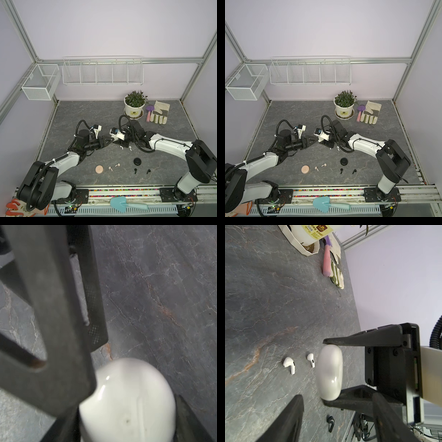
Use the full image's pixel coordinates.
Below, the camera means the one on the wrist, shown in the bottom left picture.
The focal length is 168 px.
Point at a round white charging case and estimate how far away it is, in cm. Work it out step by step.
Position in the image: (128, 408)
Opposite edges: (79, 411), (175, 411)
Size in the image = 175 - 79 = 96 px
Actual size ≈ 4.7 cm
Distance = focal length * actual size / size in the image = 168 * 4.7 / 96 = 8.2 cm
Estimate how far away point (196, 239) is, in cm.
32.1
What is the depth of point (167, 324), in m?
0.242
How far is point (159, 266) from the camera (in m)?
0.281
